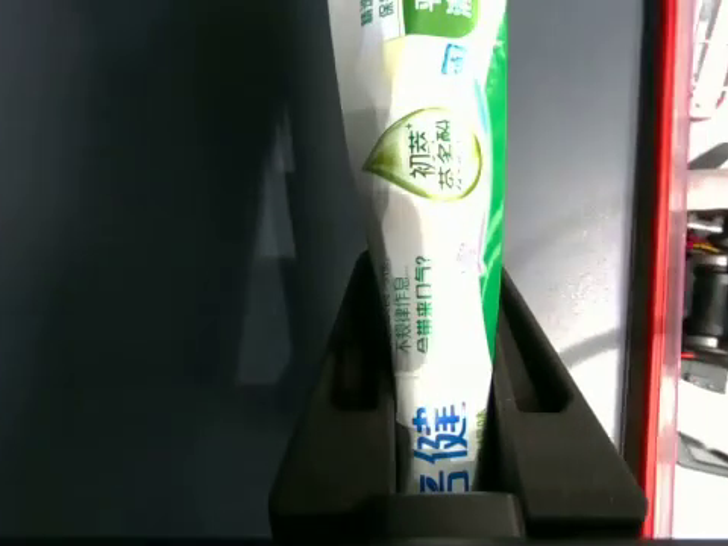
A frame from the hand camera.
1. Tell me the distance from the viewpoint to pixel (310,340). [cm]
19.5 cm.
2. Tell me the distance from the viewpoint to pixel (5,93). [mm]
215 mm.
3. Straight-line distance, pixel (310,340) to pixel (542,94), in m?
0.127 m.
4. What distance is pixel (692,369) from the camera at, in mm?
838 mm.
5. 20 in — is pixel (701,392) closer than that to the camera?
No.
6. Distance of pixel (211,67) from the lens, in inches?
8.2 in.
